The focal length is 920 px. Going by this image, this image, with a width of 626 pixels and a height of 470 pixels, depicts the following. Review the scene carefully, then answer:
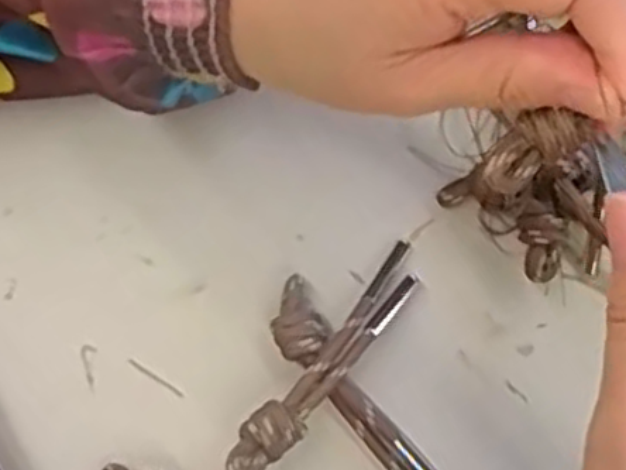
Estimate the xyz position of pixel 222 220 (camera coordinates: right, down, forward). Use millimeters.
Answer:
(-30, -5, 313)

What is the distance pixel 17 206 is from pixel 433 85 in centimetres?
16.2

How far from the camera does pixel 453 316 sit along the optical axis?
0.998 feet

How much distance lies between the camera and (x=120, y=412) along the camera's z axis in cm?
30.2

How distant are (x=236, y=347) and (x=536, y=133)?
0.131 metres

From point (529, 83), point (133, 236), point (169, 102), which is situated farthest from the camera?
point (133, 236)

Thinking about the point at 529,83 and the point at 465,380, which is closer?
the point at 529,83

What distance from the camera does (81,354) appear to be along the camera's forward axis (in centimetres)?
30.7

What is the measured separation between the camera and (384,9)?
0.680 feet

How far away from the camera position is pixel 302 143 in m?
0.313

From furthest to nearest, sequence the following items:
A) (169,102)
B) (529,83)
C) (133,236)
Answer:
(133,236) → (169,102) → (529,83)

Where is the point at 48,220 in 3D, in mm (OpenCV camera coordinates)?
(-88, -5, 315)

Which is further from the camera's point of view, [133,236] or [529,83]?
[133,236]

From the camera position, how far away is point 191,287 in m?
0.311

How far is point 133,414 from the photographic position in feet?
0.991

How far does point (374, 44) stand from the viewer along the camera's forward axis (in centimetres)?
21.6

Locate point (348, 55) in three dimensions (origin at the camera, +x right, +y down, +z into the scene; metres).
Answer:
(0.009, -0.043, 0.222)

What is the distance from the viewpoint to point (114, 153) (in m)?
0.317

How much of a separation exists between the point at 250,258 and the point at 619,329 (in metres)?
0.144

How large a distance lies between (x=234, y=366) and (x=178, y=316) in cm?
2.5

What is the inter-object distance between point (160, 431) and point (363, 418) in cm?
6.5

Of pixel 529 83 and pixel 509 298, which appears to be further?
pixel 509 298

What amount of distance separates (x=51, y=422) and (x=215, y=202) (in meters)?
0.087
